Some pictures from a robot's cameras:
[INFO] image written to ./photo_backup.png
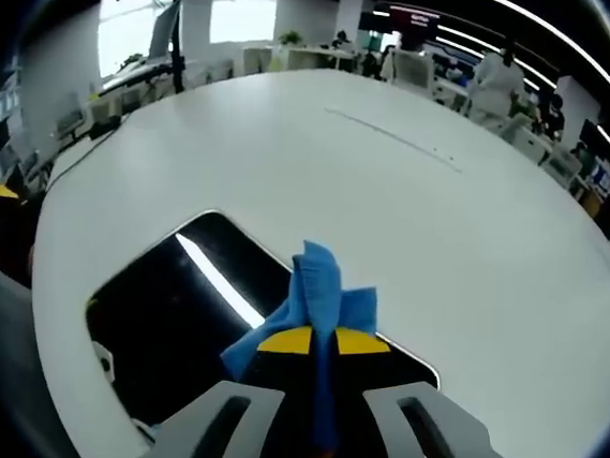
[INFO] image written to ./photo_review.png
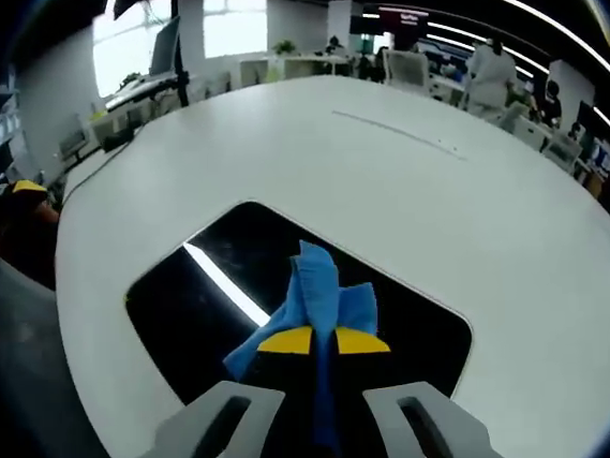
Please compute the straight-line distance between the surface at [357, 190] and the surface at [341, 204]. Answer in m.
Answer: 0.032 m
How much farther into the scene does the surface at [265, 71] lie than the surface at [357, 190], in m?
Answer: 3.424 m
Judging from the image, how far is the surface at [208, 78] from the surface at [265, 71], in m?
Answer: 1.350 m
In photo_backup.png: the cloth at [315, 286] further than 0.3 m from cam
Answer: No
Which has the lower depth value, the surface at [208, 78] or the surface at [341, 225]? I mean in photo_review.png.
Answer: The surface at [341, 225]
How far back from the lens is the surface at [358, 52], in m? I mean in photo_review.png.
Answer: 2.853 m
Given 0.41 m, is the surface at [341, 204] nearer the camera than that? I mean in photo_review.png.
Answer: Yes
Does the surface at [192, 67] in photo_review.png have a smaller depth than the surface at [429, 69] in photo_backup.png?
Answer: No
